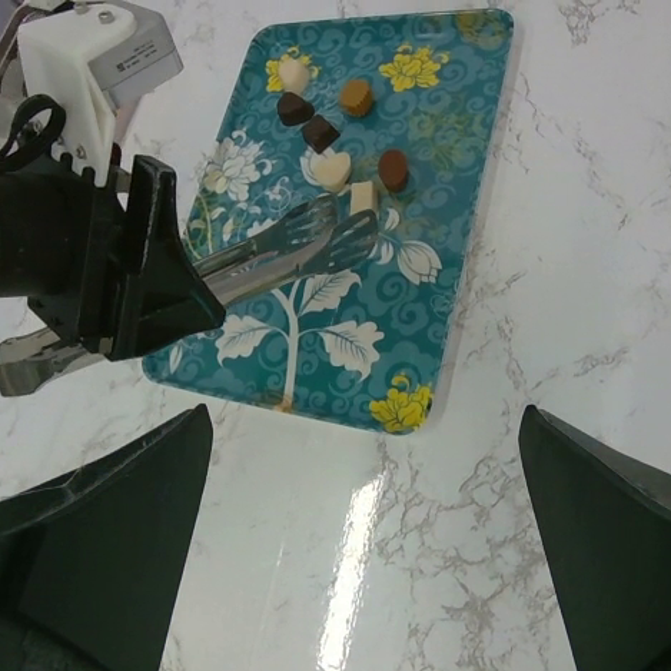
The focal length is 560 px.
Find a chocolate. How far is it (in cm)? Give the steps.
Position in the image: (294, 110)
Endpoints: (279, 100), (307, 121)
Apparent size = √((307 - 279)² + (121 - 100)²) = 35 px
True size ≈ 3.2 cm
Distance from the camera = focal length · true size / apparent size = 560 · 3.2 / 35 = 51.2 cm
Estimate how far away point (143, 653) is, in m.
0.106
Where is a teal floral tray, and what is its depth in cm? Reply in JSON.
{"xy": [345, 346], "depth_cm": 44.5}
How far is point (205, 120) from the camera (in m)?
0.577
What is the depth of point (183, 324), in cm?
32.1
